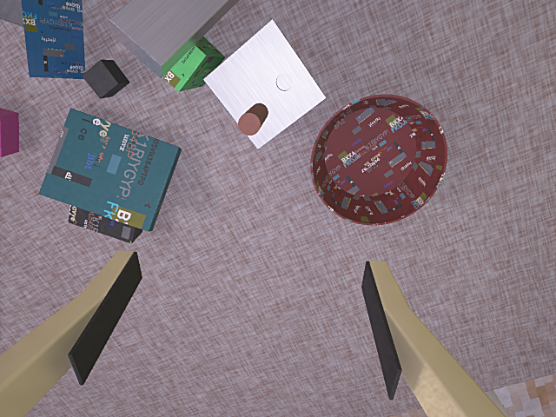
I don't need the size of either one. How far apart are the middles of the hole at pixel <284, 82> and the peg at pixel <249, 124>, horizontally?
3.0 centimeters.
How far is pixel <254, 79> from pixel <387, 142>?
14.9 centimeters.
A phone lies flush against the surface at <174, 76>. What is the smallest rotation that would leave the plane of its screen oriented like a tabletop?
0°.
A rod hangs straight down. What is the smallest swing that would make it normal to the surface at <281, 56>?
0°.
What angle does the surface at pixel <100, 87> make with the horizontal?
0°.
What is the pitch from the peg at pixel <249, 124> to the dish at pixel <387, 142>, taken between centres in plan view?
11.3 centimeters.
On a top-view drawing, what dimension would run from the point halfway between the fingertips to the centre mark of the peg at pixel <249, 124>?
3.1 centimeters.
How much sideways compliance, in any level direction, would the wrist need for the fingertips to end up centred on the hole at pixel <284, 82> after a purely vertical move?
4.9 centimeters.
